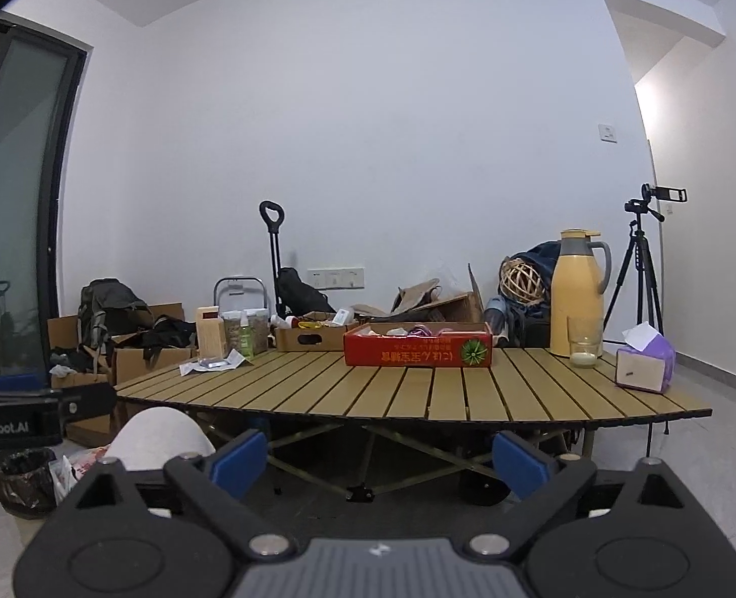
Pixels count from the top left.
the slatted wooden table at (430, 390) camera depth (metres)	0.64
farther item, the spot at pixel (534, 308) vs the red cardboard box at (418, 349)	spot at pixel (534, 308)
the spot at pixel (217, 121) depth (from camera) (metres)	1.76
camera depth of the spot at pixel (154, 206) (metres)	1.86
